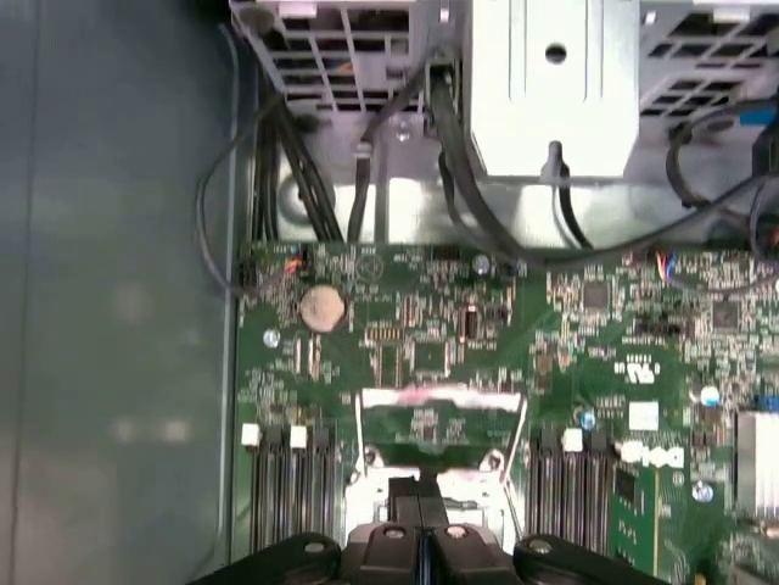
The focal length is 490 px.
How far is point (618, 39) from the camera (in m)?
0.14
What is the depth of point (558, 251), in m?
0.21
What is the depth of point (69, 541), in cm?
11.5
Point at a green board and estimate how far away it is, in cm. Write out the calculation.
Position in the image: (604, 341)
Opposite edges: (236, 400), (732, 422)
Size in pixels = √((732 - 236)² + (422 - 400)²) = 496 px
True size ≈ 22.4 cm
Distance = focal length · true size / size in pixels = 490 · 22.4 / 496 = 22.1 cm
